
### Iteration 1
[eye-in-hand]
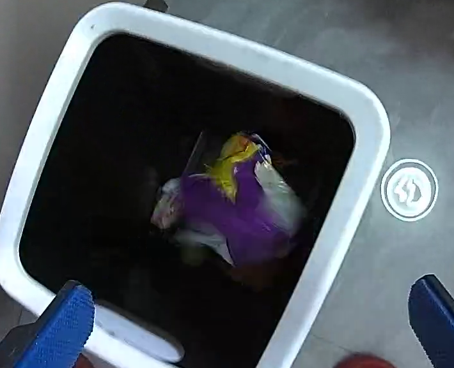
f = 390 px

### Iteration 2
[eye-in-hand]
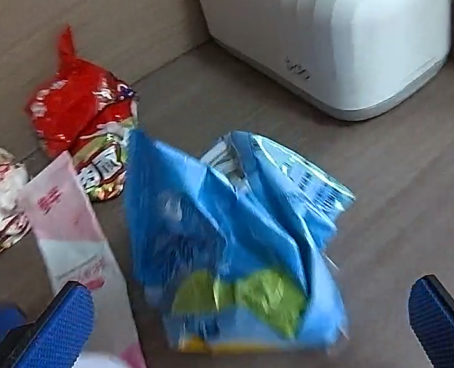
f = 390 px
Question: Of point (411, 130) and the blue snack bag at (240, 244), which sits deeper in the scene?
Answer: Point (411, 130)

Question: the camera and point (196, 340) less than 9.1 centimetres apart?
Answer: Nope

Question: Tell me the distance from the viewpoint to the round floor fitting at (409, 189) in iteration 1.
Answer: 46.2 centimetres

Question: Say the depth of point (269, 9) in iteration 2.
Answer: 20.8 centimetres

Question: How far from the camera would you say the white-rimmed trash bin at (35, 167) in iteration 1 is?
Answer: 23.5 centimetres

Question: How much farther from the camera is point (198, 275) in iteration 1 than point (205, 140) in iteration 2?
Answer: 20.6 centimetres

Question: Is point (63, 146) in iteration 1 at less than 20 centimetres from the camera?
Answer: Nope

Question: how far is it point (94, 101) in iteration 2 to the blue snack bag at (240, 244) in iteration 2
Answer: 14.9 centimetres

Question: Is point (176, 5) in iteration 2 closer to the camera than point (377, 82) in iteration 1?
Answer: Yep

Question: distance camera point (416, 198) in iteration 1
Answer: 46.0 centimetres

